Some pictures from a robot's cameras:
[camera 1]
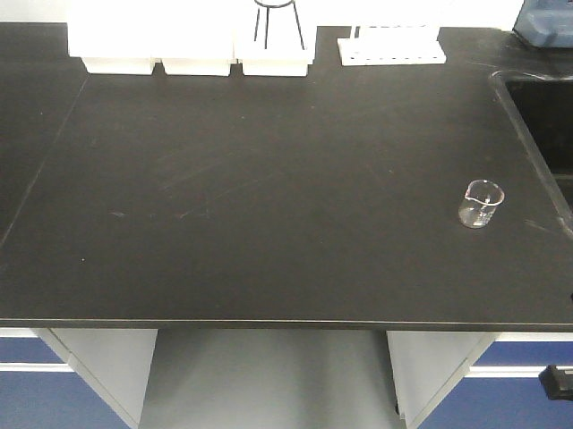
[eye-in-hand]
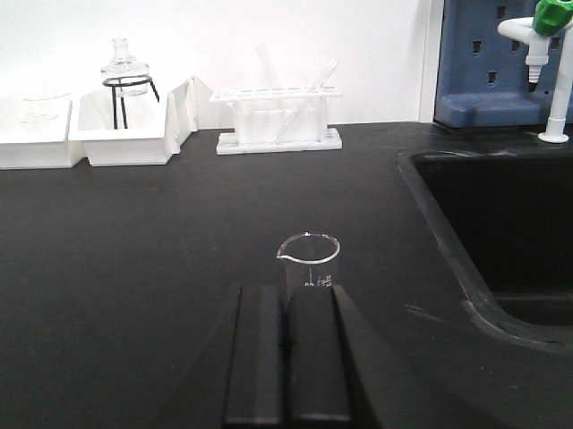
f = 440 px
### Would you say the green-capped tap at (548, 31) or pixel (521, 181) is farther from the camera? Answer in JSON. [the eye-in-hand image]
{"estimate": "pixel (521, 181)"}

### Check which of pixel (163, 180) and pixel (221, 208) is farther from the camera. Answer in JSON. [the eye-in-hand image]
{"estimate": "pixel (163, 180)"}

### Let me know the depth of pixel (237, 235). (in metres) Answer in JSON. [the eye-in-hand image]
{"estimate_m": 0.511}

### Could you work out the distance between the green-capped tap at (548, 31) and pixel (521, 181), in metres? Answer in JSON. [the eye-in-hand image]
{"estimate_m": 0.263}

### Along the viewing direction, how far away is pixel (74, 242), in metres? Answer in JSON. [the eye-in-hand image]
{"estimate_m": 0.517}

